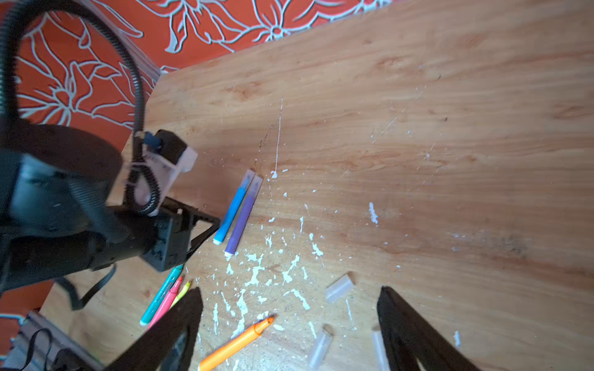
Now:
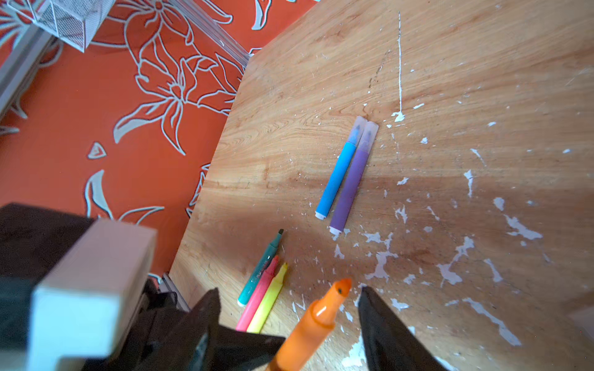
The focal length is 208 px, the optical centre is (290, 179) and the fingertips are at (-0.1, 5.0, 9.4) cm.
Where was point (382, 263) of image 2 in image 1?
[255, 274]
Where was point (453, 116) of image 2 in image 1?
[299, 182]
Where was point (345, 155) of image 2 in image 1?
[238, 197]
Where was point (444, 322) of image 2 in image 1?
[282, 305]
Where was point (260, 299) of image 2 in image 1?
[162, 314]
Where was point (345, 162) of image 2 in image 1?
[237, 201]
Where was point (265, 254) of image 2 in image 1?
[171, 277]
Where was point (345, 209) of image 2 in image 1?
[237, 238]
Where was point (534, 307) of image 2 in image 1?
[316, 289]
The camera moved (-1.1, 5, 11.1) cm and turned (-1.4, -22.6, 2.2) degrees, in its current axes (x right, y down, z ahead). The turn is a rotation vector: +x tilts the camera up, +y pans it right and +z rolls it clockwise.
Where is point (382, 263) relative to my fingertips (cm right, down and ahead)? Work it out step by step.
Same point in image 1: (255, 274)
Lens distortion: small
Without the rotation = (255, 274) rotated by (1.4, 22.6, -2.2) degrees = (342, 269)
Parallax in x = 342 - 382 = -40 px
Pixels from centre = 342 - 290 = 52 px
Depth = (focal length × move right - pixels from centre × move ahead) / parallax = (208 × (-1.1) - 52 × 11.1) / (-40) = (-228.8 - 577.2) / (-40) = -806 / (-40) = 20.1 cm
Right of the camera ≈ 9.0 cm
Down from the camera ≈ 7.6 cm
Offset = (right, down, depth) - fingertips = (9.0, 7.6, 20.1) - (-0.1, 5.0, 9.4) = (9.1, 2.6, 10.7) cm
Would closing now pinch that exact spot? no
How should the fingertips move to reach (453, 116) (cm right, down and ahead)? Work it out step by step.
Same point in image 1: (299, 182)
Lens distortion: small
Without the rotation = (299, 182) rotated by (1.4, 22.6, -2.2) degrees = (387, 175)
Parallax in x = 387 - 453 = -66 px
Pixels from centre = 387 - 290 = 97 px
Depth = (focal length × move right - pixels from centre × move ahead) / parallax = (208 × (-1.1) - 97 × 11.1) / (-66) = (-228.8 - 1076.7) / (-66) = -1305.5 / (-66) = 19.8 cm
Right of the camera ≈ 15.6 cm
Down from the camera ≈ -5.6 cm
Offset = (right, down, depth) - fingertips = (15.6, -5.6, 19.8) - (-0.1, 5.0, 9.4) = (15.7, -10.6, 10.4) cm
Would closing now pinch that exact spot? no
